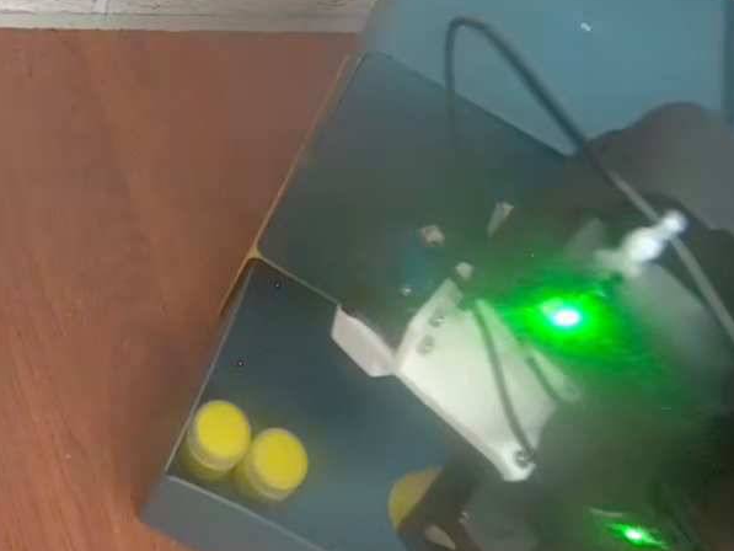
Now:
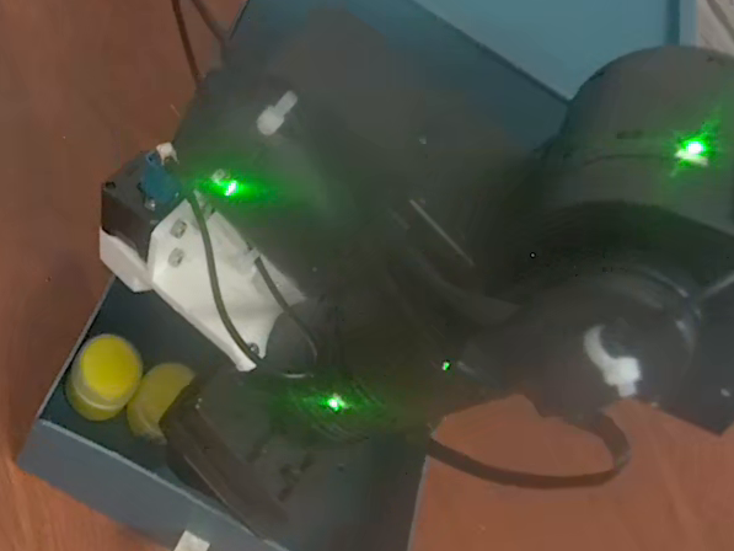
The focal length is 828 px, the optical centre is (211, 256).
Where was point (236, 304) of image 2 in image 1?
moved
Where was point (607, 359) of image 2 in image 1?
moved
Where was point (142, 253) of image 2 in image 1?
moved
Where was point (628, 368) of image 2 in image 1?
moved
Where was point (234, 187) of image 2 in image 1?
moved
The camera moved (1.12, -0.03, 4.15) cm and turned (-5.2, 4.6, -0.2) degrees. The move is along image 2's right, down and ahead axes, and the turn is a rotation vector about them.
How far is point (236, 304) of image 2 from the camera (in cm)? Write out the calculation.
Same point in image 1: it moved, so can't triangulate
Depth by eye ≈ 30.3 cm
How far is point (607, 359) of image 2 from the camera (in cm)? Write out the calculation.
Same point in image 1: it moved, so can't triangulate
Depth by eye ≈ 20.3 cm
